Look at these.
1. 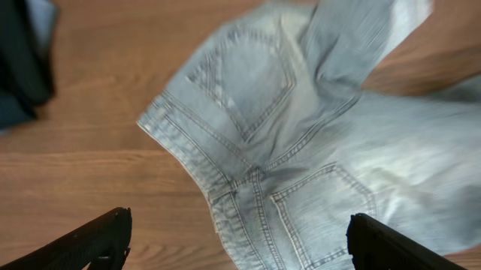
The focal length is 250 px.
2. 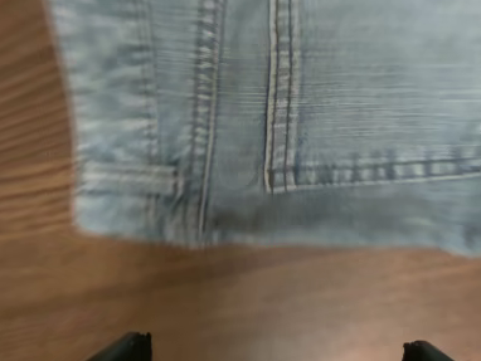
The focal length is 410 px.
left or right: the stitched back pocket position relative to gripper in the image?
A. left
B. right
B
